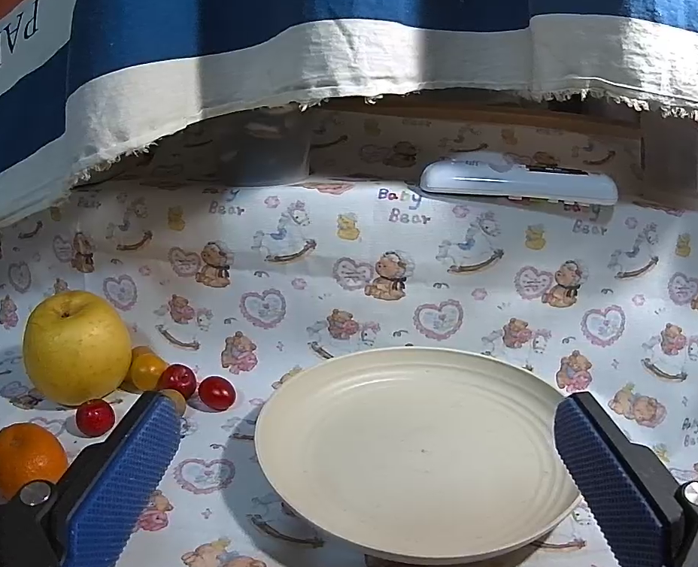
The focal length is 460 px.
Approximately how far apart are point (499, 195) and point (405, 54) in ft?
0.367

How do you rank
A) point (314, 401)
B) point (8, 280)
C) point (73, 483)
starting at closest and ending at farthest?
point (73, 483), point (314, 401), point (8, 280)

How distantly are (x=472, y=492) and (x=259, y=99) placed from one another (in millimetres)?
269

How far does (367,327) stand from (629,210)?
216mm

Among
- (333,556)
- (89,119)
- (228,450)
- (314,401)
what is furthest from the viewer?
(314,401)

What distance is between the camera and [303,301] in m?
0.343

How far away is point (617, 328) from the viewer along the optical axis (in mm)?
313

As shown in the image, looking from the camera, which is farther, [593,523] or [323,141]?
[323,141]

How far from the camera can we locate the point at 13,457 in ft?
0.599

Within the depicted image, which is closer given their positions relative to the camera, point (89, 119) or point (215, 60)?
point (89, 119)

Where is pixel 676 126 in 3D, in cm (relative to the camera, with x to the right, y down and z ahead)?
(25.8, -12.1, 28.2)

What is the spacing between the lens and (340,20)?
229mm

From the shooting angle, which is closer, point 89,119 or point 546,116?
point 89,119

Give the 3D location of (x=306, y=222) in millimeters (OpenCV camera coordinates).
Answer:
(-30, -42, 321)

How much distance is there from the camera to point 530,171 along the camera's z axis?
0.290 meters

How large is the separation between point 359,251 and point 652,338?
0.776 feet

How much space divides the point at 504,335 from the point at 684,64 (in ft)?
0.758

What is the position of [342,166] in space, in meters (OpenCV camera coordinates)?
(-0.006, -0.103, 0.401)

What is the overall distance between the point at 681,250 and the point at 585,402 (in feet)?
0.951

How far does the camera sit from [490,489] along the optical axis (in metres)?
0.228

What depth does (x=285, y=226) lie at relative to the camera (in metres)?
0.323

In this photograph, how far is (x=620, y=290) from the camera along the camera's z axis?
31.1 cm

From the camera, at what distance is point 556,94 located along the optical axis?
24.2 cm
